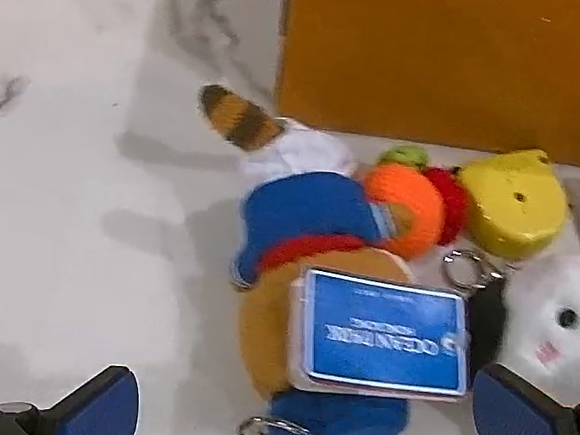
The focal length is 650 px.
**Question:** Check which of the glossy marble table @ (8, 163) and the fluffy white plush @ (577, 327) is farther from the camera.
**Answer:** The glossy marble table.

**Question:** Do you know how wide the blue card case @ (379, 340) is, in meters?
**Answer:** 0.035m.

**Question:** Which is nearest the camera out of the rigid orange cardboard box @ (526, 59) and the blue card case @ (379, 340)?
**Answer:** The blue card case.

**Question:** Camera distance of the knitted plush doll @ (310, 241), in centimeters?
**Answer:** 21.4cm.

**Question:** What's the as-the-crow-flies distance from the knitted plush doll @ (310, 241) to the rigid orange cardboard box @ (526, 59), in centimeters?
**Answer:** 11.3cm.

